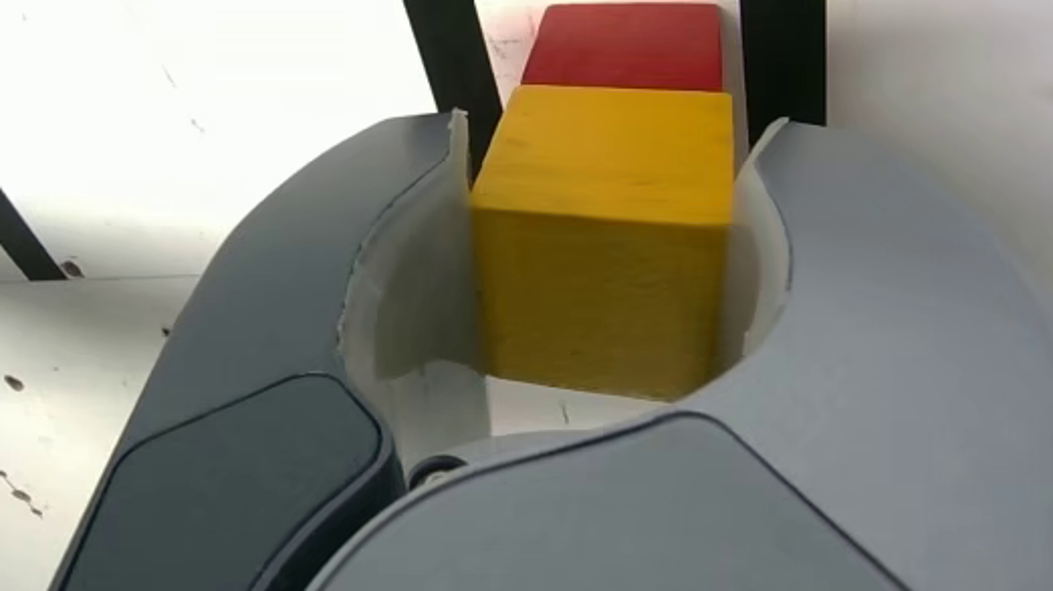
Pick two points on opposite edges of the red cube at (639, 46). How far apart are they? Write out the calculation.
Physical size ≈ 4.0 cm
Opposite edges: (533, 46), (723, 46)
Size in the image = 723 - 533 = 190 px
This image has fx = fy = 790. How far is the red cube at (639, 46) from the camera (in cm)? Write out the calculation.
Distance from the camera = focal length * physical size / size in the image = 790 * 4.0 / 190 = 16.6 cm
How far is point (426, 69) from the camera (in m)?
0.208
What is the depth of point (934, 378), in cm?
6.4
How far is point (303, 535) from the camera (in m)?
0.062
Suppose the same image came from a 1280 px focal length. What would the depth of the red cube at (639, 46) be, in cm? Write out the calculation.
Distance from the camera = focal length * physical size / size in the image = 1280 * 4.0 / 190 = 26.9 cm
